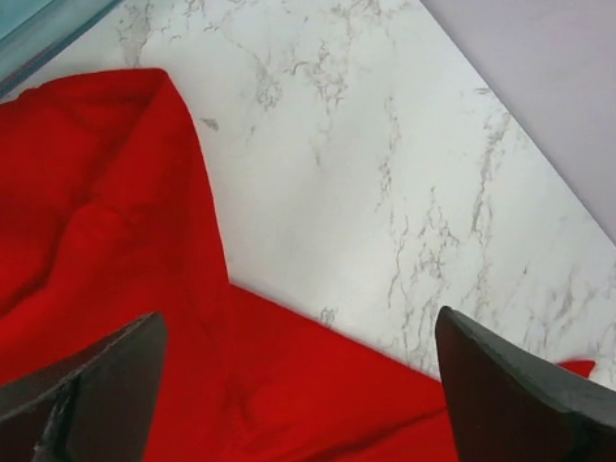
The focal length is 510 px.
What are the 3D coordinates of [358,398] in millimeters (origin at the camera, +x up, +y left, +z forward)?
(-124, -37, 369)

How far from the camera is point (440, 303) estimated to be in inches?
16.00

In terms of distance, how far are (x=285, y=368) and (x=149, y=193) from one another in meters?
0.146

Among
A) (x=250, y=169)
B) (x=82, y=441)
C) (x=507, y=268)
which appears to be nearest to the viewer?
(x=82, y=441)

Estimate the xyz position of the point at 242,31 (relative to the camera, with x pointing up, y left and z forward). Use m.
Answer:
(0.121, 0.040, 0.316)

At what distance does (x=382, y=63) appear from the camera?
365 millimetres

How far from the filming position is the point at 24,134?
0.258 m

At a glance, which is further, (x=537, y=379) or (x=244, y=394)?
(x=244, y=394)

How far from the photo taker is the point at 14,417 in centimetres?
7.3

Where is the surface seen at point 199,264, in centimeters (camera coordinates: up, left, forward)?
(-2.0, 6.4, 30.2)

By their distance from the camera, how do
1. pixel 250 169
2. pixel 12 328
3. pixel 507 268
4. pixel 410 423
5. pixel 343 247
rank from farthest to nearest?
pixel 507 268 → pixel 410 423 → pixel 343 247 → pixel 250 169 → pixel 12 328

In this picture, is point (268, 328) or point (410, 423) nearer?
point (268, 328)

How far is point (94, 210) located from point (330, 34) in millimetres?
189

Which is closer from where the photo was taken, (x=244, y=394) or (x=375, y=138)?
(x=244, y=394)

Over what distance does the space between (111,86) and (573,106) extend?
1.061 ft

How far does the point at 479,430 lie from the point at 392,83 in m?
0.299

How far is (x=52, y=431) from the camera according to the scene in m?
0.080

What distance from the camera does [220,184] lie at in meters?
0.315

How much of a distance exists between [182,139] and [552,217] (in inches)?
13.39

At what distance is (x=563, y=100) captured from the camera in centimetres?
38.8

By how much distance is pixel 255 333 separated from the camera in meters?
0.328

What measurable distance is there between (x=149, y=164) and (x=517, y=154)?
30.6 cm

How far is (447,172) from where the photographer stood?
400mm
